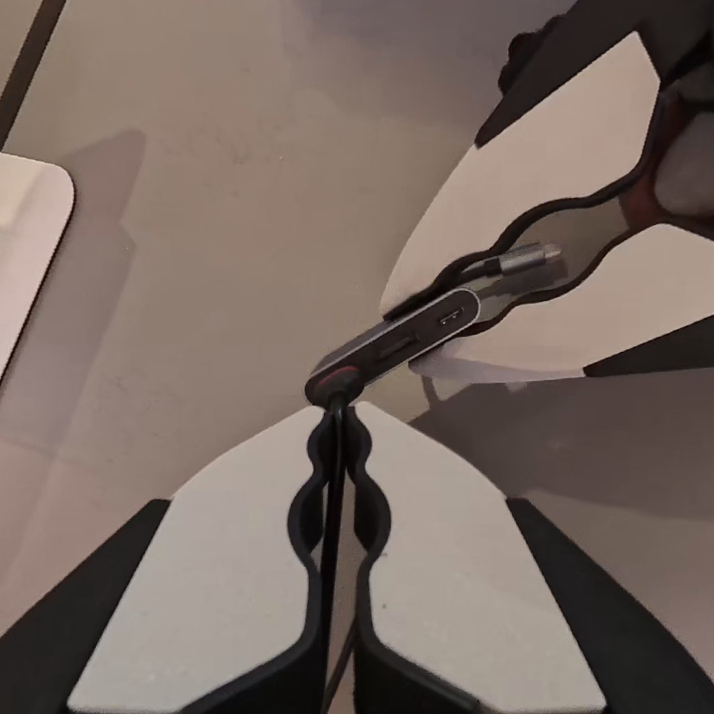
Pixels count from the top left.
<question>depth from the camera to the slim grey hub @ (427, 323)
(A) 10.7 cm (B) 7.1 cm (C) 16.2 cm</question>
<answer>C</answer>
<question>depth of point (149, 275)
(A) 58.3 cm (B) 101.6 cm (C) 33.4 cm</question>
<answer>C</answer>
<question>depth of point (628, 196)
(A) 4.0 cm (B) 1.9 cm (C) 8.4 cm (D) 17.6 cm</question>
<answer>D</answer>
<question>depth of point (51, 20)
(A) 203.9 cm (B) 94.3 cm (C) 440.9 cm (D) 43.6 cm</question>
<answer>D</answer>
